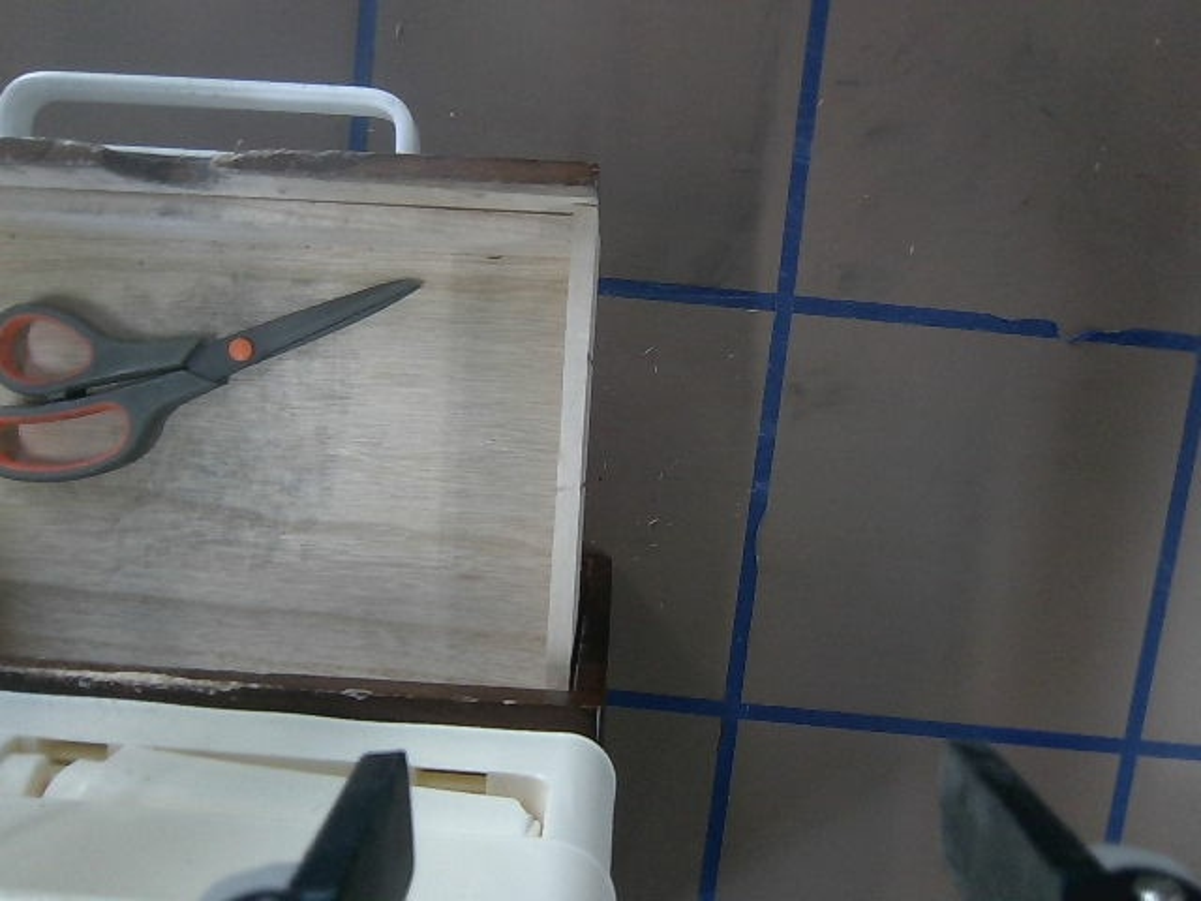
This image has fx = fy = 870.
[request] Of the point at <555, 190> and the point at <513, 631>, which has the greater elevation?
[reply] the point at <555, 190>
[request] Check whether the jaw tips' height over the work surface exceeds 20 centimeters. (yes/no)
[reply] yes
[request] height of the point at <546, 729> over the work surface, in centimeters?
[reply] 21.8 centimeters
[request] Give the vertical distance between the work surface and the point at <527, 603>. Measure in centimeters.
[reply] 13.0 centimeters
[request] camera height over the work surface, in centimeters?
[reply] 49.3 centimeters
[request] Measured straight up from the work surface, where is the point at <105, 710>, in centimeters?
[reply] 21.3 centimeters
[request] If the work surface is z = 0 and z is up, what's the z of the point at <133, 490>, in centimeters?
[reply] 12.3 centimeters
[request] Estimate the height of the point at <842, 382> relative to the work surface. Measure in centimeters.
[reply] 0.0 centimeters
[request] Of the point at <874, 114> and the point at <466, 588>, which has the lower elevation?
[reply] the point at <874, 114>
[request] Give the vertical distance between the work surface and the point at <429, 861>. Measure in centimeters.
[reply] 25.1 centimeters
